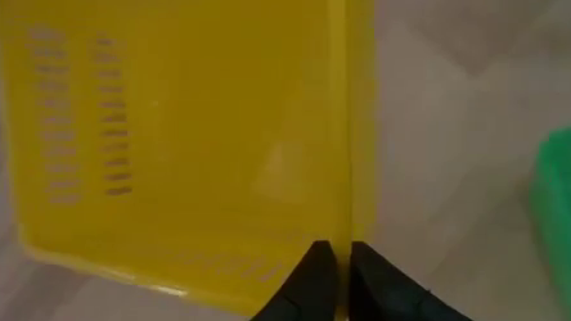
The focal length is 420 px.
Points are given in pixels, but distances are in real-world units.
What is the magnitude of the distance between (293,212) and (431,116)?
0.080m

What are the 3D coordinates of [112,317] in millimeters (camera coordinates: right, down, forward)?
(-89, 81, 213)

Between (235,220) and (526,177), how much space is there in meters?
0.134

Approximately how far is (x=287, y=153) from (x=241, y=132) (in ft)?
0.082

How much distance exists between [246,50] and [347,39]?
9.6 cm

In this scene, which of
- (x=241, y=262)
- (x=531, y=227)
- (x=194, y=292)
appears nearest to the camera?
(x=194, y=292)

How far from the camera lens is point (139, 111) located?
0.690 ft

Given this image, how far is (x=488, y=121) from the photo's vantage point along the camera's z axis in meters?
0.191

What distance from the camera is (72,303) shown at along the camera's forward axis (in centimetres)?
21.8

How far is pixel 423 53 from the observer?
0.202 metres

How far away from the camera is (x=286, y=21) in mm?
180

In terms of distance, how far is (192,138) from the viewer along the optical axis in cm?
20.5

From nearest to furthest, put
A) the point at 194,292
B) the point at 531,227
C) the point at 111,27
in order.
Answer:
the point at 194,292, the point at 531,227, the point at 111,27

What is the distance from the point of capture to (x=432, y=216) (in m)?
0.190

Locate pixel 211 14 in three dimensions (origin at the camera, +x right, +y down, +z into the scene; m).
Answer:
(-0.033, -0.065, 0.194)

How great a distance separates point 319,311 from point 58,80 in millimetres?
181

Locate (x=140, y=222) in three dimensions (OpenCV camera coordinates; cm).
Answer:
(-7.0, 3.0, 20.3)

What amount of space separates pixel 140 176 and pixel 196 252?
0.061 meters

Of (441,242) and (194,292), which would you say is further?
(441,242)

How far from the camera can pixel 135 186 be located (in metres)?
0.210

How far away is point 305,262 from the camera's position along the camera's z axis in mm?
89

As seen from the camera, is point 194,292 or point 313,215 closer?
point 194,292

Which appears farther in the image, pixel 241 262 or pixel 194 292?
pixel 241 262
